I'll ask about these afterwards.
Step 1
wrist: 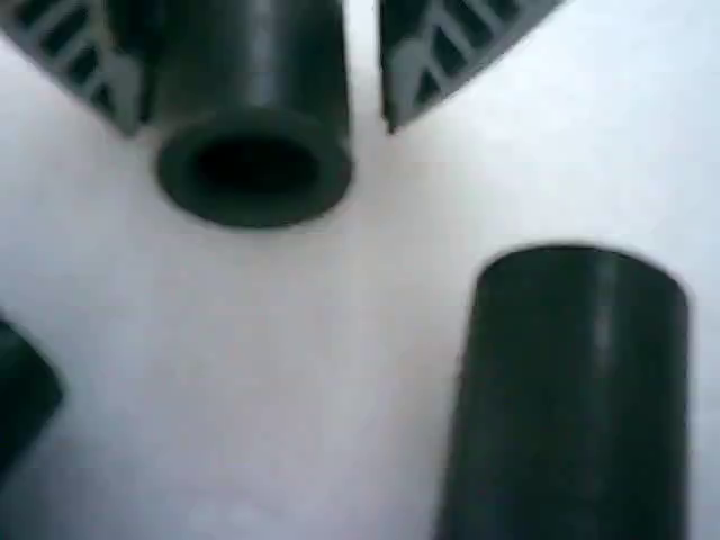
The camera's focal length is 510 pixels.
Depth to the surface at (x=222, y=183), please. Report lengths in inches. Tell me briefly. 4.7 inches or so.
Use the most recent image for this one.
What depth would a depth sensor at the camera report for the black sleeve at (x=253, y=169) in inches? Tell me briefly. The camera is 4.8 inches from the black sleeve at (x=253, y=169).
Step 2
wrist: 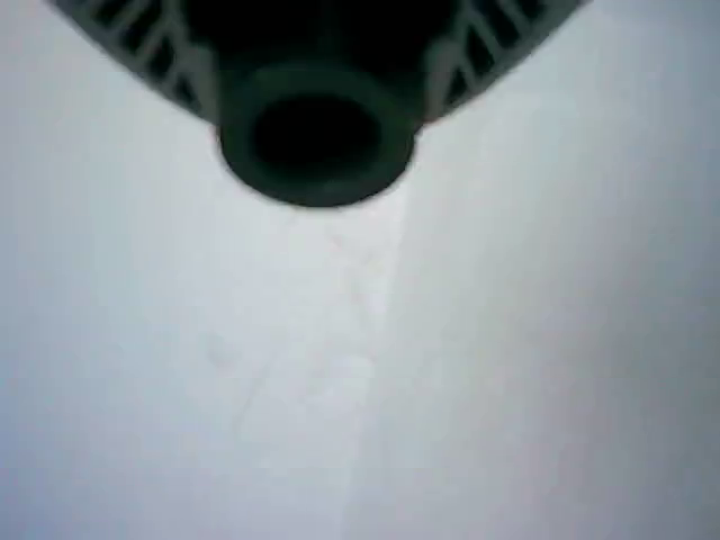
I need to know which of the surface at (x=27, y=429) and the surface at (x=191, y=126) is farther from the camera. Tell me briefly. The surface at (x=191, y=126), I'd say.
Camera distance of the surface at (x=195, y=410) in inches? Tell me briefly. Somewhere near 10.3 inches.
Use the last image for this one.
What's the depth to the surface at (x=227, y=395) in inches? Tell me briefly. I'd say 10.4 inches.
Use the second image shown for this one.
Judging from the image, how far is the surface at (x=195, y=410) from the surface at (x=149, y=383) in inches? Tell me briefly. 1.1 inches or so.
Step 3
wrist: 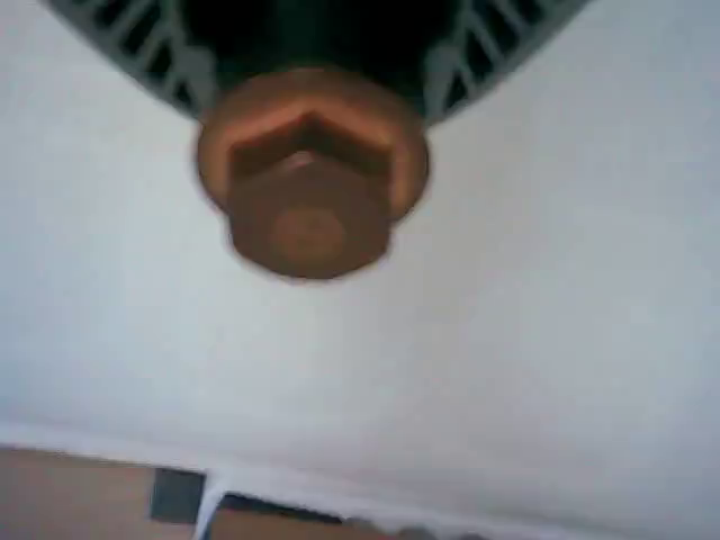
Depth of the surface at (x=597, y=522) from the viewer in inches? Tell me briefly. 9.0 inches, roughly.
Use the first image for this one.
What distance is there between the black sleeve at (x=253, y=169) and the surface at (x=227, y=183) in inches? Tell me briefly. It's about 0.3 inches.
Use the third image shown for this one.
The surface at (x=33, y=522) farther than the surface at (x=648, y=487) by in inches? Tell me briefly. Depth difference is 1.4 inches.
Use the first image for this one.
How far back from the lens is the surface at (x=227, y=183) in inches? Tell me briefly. Close to 4.7 inches.
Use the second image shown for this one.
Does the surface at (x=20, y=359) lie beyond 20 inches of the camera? no
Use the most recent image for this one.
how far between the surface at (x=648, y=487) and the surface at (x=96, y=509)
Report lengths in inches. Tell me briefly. I'd say 10.6 inches.
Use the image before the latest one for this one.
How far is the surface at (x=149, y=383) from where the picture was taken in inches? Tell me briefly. Its depth is about 10.3 inches.
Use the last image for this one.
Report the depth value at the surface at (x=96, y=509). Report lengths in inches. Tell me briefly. It's about 10.4 inches away.
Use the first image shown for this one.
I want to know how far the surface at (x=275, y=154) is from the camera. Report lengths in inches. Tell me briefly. Approximately 4.8 inches.
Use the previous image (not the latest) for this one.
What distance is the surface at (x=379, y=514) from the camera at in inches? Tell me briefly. It's about 10.4 inches away.
